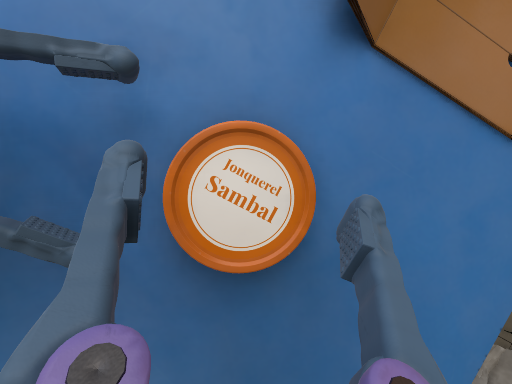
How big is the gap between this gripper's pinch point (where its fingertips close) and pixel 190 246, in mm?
60

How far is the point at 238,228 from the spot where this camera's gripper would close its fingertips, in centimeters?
4.3

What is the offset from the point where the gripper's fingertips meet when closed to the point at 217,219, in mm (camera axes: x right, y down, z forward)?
(-22, 17, 33)

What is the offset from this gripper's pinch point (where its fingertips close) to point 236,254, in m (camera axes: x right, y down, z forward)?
(-0.010, 0.040, 0.036)

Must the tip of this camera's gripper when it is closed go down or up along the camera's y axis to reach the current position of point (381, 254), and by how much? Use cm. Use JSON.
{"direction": "down", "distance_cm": 2.4}

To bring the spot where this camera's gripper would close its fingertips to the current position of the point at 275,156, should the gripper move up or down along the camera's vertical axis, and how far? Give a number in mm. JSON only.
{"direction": "up", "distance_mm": 23}

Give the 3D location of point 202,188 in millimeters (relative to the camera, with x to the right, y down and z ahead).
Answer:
(-33, -2, 165)

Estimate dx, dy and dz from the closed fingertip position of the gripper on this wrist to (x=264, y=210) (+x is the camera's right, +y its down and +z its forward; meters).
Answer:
(0.008, 0.012, 0.036)

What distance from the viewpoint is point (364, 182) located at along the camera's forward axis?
0.756 ft

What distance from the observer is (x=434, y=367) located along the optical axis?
0.069 metres

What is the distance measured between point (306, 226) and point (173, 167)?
93mm

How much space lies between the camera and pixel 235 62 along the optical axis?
207 mm

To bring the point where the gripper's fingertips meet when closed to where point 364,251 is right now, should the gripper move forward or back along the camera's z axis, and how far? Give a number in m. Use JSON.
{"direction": "back", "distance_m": 0.029}

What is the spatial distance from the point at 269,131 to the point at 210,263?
9.2 centimetres

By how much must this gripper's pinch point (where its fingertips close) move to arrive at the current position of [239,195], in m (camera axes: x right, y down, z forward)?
(-0.008, 0.002, 0.033)

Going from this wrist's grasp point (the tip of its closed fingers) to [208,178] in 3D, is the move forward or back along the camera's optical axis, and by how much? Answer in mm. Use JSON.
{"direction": "forward", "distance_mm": 30}

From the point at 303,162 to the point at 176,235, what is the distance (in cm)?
9.3

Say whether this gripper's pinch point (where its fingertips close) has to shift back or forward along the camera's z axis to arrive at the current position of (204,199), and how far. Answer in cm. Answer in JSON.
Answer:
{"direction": "forward", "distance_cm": 3.0}

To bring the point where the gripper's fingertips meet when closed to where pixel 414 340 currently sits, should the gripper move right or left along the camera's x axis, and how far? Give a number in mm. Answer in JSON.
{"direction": "right", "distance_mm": 47}

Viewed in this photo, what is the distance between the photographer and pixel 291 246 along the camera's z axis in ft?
0.575
